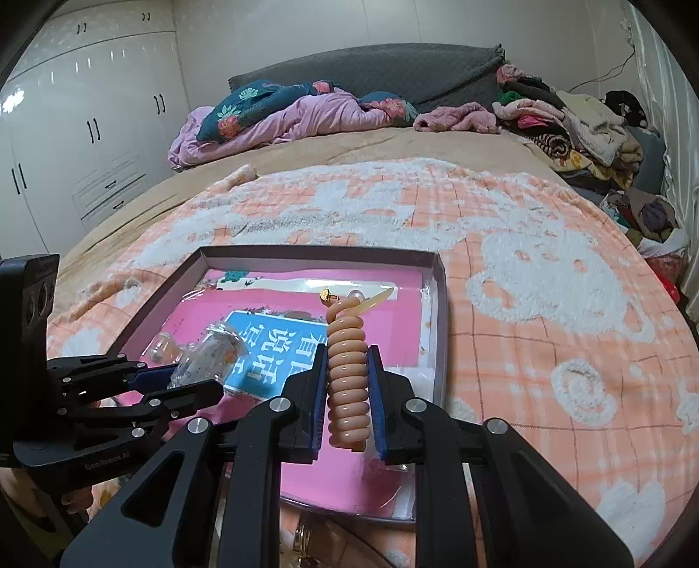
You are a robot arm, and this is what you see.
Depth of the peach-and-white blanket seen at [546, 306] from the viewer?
21.7 centimeters
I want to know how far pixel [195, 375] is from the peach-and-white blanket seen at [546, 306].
31.3 centimeters
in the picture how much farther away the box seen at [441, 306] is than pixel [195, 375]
5.4 centimeters
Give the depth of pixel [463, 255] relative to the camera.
30.2 centimeters
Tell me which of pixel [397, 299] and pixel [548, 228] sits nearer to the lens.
pixel [397, 299]
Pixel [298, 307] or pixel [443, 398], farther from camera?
pixel [298, 307]
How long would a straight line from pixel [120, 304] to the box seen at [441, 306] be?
45.7 centimeters
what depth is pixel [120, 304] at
31.8 centimeters
